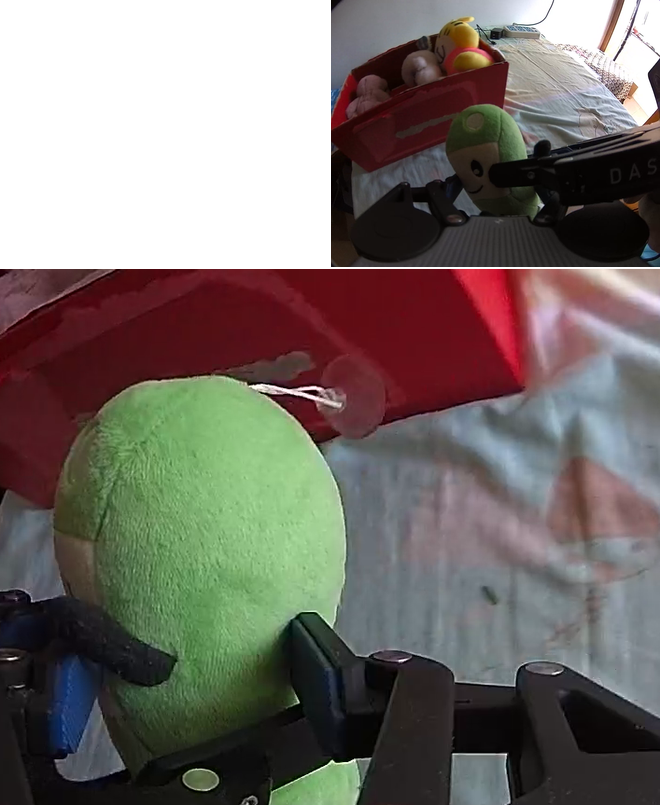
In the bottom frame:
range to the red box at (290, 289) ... 21.7 cm.
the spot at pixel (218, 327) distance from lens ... 23.5 cm.
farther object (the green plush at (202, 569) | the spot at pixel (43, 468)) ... The spot at pixel (43, 468).
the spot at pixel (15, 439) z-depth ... 31.8 cm.
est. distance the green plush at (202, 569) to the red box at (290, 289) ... 12.0 cm.
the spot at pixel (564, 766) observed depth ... 7.1 cm.
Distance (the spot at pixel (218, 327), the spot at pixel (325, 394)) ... 5.3 cm.
